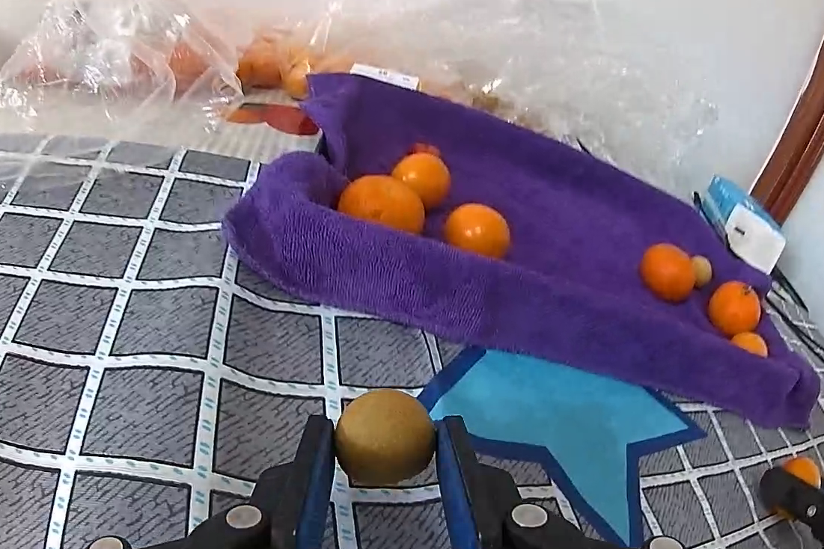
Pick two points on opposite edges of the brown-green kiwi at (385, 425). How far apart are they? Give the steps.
Real size: about 2.5 cm
Endpoints: (385, 389), (385, 486)
Apparent size = 486 - 389 = 97 px
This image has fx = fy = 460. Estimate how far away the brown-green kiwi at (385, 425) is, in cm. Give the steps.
Distance = focal length * real size / apparent size = 460 * 2.5 / 97 = 11.9 cm
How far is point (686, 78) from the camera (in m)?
0.434
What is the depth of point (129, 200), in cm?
19.3
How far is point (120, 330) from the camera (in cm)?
14.6
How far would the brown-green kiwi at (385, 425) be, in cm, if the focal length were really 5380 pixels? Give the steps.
Distance = focal length * real size / apparent size = 5380 * 2.5 / 97 = 138.7 cm
